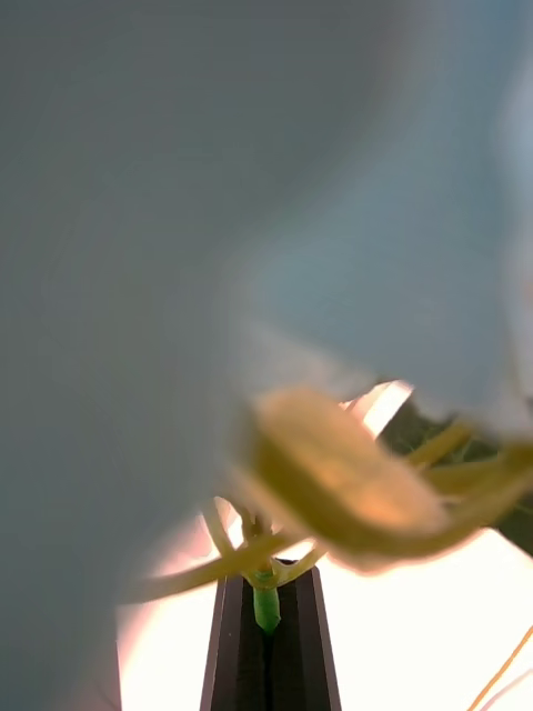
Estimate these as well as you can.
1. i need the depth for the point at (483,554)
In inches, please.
14.2 inches.
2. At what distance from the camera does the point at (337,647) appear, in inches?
16.0 inches.
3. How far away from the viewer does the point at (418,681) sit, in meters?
0.343 meters.
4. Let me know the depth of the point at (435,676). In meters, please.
0.336 meters.
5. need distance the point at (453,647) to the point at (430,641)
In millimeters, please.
20 millimeters.
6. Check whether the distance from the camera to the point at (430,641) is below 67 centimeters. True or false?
True.
